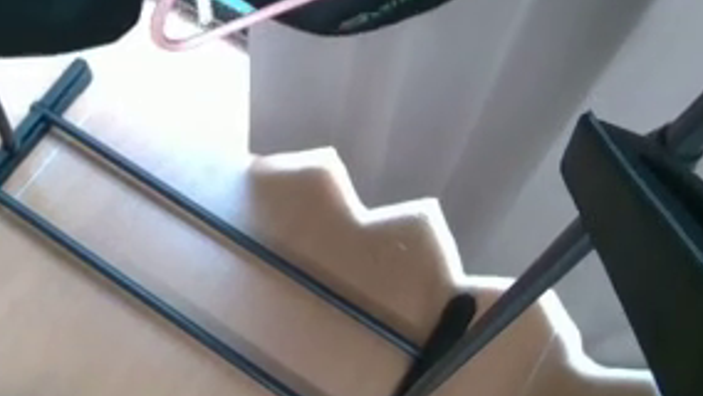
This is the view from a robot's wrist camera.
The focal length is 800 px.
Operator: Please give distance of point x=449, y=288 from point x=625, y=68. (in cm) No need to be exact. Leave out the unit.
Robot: 58
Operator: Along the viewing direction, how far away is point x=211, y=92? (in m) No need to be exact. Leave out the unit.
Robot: 1.34
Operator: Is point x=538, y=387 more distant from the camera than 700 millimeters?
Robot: yes
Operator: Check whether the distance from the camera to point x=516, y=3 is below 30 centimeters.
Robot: no
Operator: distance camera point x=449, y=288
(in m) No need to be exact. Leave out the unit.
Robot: 1.29
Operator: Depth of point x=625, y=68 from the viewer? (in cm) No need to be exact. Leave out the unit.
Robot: 78
